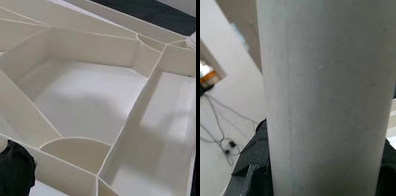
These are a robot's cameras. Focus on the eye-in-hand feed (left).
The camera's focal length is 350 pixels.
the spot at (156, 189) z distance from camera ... 224 mm
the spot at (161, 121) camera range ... 301 mm
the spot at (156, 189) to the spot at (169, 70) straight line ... 196 mm
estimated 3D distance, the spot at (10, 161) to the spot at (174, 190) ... 162 mm
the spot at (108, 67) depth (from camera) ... 367 mm
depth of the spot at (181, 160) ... 258 mm
